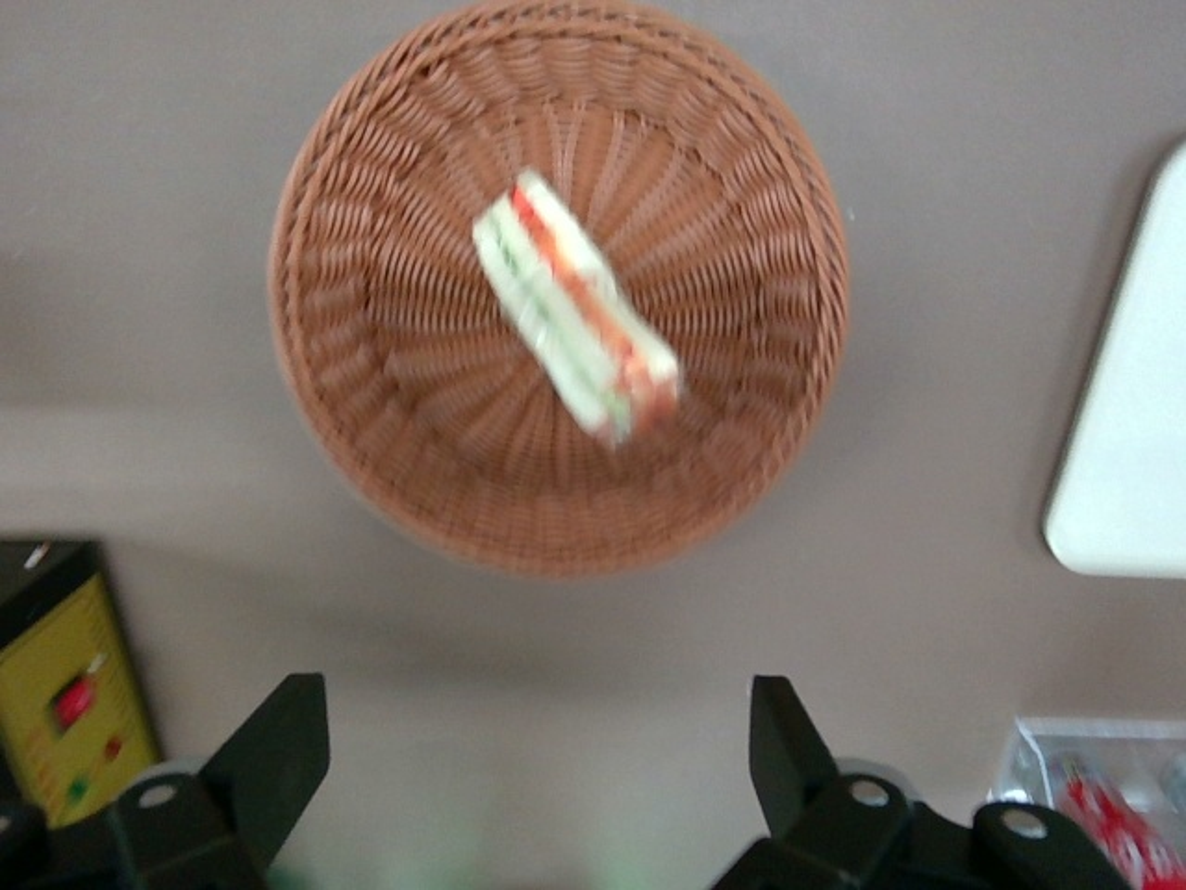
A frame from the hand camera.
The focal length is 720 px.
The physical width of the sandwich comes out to 2.0 in.
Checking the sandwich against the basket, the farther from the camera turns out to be the basket.
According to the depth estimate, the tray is 17.5 in from the camera.
